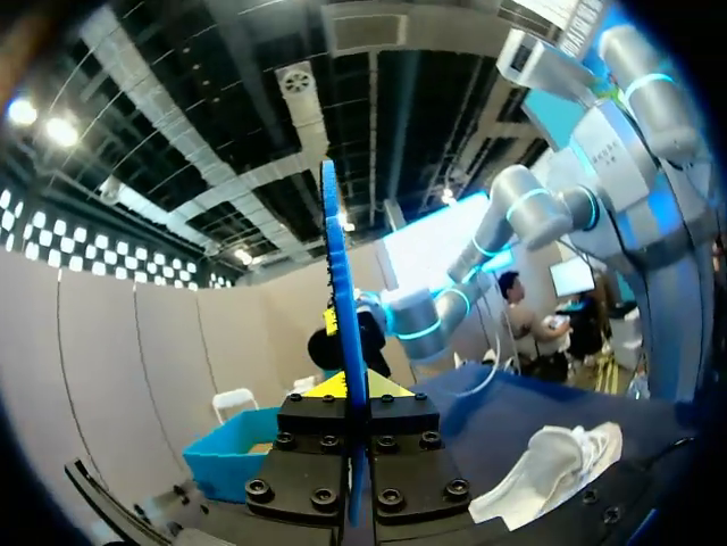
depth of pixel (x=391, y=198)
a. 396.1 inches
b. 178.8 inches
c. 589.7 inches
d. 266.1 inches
d.
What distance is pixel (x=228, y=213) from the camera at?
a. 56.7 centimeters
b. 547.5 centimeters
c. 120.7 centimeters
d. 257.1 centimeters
b.
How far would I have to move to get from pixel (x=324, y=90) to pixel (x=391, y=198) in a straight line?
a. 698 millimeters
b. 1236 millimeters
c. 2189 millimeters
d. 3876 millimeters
d.
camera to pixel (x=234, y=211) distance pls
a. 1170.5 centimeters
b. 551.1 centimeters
b.
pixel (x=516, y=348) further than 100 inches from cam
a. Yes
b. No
b.
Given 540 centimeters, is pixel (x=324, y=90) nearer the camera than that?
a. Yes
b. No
a.
